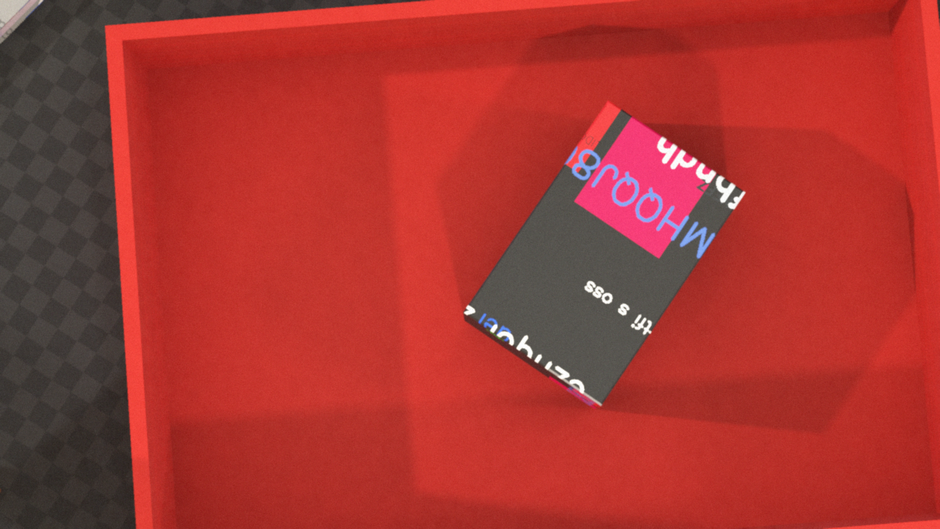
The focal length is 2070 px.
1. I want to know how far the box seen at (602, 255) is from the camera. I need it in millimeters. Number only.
948
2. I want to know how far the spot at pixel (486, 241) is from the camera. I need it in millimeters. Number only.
1012
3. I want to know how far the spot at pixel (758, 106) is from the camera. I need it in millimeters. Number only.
1017
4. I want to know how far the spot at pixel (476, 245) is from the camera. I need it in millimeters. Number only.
1011
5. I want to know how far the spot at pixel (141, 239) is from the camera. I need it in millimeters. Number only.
960
